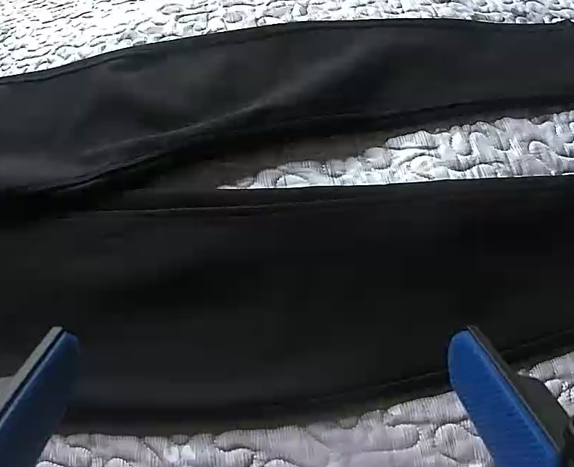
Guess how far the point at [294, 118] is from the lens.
34.2 centimetres.
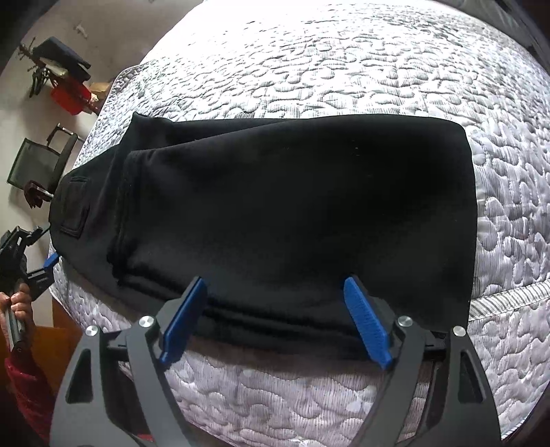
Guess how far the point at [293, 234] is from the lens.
12.8 centimetres.
